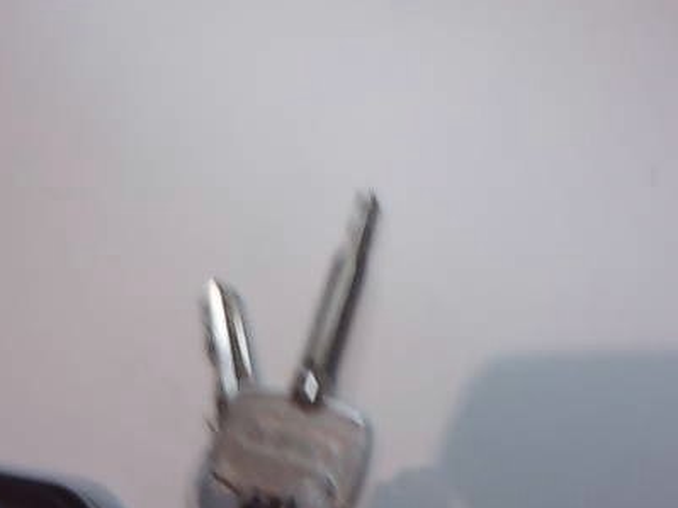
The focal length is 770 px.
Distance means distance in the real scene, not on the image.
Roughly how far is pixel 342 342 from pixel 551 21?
3.40 inches

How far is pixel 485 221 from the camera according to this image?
16.0cm

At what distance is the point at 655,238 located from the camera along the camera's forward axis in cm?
14.9

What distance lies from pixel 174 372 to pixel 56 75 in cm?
9.5

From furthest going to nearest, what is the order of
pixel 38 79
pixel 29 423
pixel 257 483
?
pixel 38 79 > pixel 29 423 > pixel 257 483

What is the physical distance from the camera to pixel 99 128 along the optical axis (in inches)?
7.86

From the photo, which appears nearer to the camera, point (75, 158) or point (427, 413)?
point (427, 413)

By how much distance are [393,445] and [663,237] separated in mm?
66

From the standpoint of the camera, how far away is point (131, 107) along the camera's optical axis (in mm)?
199

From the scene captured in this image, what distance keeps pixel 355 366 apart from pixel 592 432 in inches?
1.81

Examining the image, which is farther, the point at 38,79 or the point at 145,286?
the point at 38,79

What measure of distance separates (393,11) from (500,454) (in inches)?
4.19

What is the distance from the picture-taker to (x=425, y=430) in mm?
148

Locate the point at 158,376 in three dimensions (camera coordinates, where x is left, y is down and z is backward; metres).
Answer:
(0.039, 0.026, -0.168)

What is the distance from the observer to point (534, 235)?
0.156 meters

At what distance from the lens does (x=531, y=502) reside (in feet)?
0.456

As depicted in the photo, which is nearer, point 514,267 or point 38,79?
point 514,267

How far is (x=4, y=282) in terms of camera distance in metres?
0.189

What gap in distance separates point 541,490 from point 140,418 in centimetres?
8.2

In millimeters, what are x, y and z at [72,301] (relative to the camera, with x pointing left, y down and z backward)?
(62, 11, -182)

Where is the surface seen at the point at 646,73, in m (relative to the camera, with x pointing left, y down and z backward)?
(-0.065, -0.038, -0.161)

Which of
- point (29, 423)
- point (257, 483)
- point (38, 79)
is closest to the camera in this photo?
point (257, 483)

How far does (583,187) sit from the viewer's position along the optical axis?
15.7 centimetres
